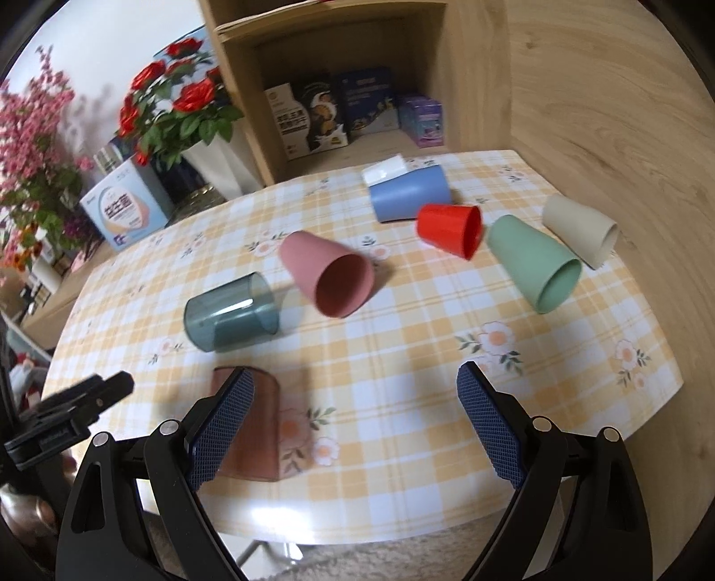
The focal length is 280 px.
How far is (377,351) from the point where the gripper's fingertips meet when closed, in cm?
13.5

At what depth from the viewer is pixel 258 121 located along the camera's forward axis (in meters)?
0.467

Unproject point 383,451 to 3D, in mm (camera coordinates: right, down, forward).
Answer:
(24, 127, 201)

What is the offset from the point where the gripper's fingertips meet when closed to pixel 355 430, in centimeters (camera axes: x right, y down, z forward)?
(0.0, 7.8, 8.8)

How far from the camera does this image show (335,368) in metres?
0.258

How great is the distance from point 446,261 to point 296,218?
254 millimetres

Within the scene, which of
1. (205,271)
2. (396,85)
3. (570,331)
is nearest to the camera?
(570,331)

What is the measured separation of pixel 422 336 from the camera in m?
0.262

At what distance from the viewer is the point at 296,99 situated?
1.837 feet

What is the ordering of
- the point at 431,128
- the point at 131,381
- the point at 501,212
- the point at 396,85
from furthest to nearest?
the point at 396,85, the point at 431,128, the point at 501,212, the point at 131,381

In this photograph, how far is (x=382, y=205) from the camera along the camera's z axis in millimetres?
350

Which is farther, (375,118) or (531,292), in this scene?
(375,118)

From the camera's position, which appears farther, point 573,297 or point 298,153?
point 298,153

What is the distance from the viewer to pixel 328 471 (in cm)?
19.6

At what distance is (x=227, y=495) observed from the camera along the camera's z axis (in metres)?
0.188

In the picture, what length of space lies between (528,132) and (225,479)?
724mm

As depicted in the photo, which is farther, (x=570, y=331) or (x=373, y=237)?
(x=373, y=237)

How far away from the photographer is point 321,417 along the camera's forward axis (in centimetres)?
22.9

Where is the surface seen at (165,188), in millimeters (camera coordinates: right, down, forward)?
(-564, -324, 643)

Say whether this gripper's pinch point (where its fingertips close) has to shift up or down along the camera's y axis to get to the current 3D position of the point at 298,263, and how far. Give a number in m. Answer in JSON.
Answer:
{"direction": "up", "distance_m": 0.070}

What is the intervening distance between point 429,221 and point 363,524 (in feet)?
1.027

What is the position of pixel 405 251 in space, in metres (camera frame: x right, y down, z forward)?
(0.066, -0.057, 0.340)

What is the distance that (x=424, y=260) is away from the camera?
0.324 m

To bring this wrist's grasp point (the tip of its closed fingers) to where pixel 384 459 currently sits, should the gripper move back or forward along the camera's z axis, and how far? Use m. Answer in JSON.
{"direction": "forward", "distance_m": 0.067}

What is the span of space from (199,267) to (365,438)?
37.9cm

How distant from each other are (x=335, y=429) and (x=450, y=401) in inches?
4.00

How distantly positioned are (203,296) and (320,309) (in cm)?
13.0
